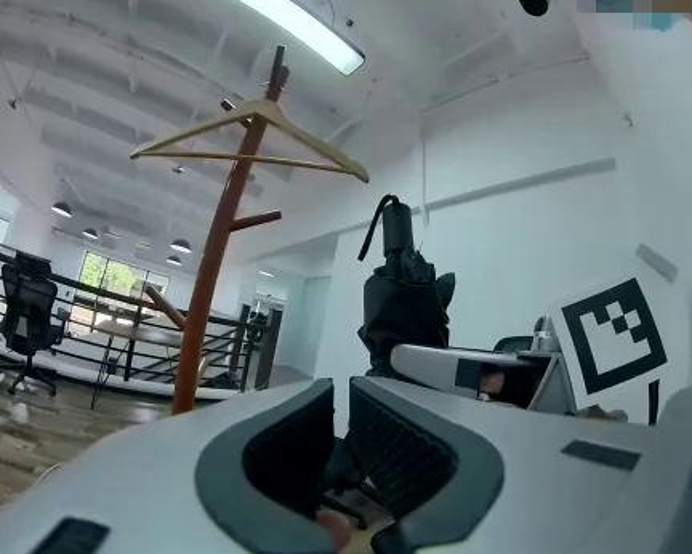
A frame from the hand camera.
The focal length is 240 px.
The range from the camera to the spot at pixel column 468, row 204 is 1.55 m.
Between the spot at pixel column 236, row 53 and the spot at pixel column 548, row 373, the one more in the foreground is the spot at pixel column 548, row 373.
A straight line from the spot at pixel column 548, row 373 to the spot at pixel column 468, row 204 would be 1.72 m long.
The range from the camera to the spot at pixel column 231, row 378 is 3.23 m.
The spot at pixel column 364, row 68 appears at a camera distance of 1.86 m.
